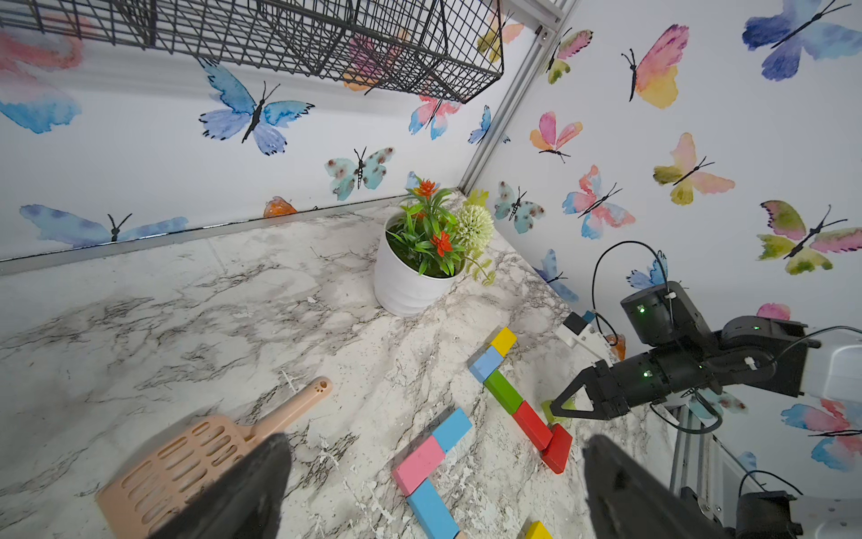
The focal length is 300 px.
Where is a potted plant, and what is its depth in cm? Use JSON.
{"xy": [432, 240], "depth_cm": 38.4}
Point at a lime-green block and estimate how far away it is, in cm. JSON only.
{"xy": [507, 395], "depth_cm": 46.2}
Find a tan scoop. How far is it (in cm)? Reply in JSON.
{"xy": [148, 495], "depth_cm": 24.0}
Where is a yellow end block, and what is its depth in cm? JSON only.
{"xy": [504, 341], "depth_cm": 53.0}
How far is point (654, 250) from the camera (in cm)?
64.8
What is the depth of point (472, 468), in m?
0.386
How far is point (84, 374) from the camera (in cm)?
28.2
